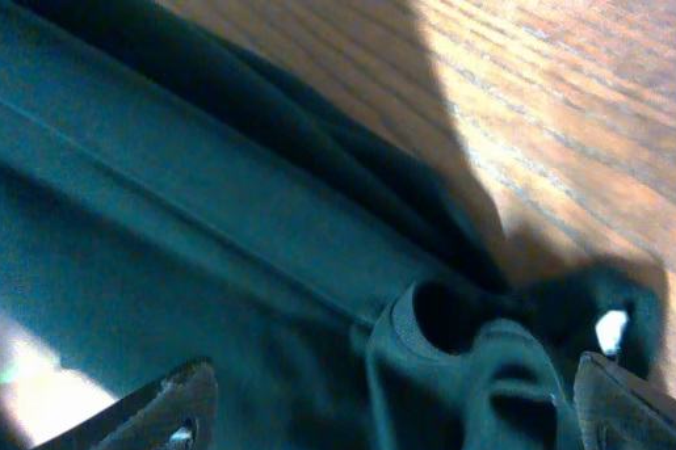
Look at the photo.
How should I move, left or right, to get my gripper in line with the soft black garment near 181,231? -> left
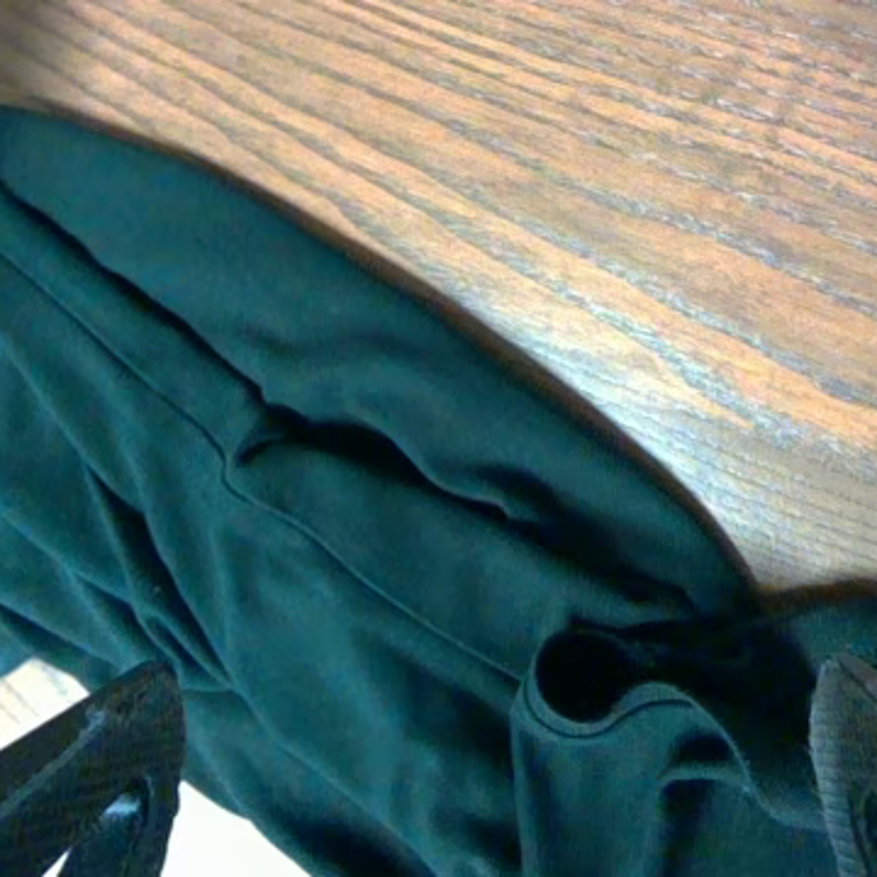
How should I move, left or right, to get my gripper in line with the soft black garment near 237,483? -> left
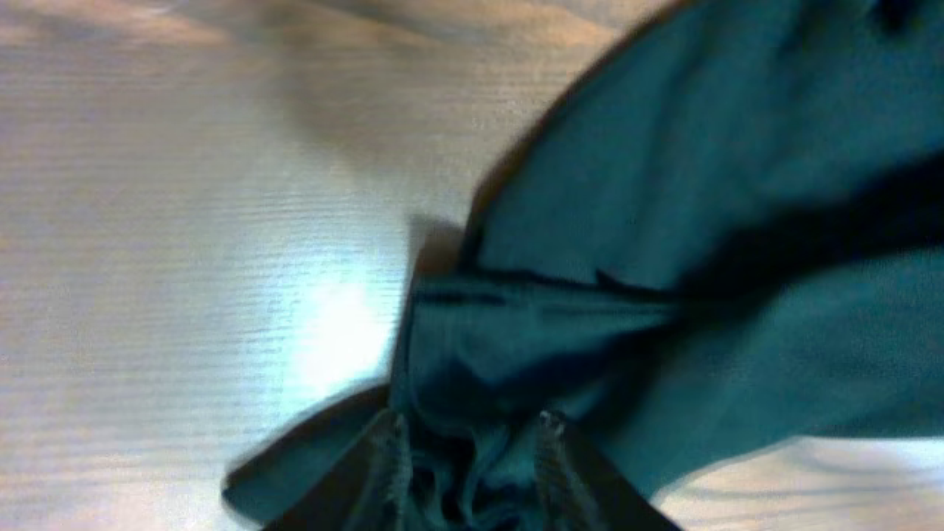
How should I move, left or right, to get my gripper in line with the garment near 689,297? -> right
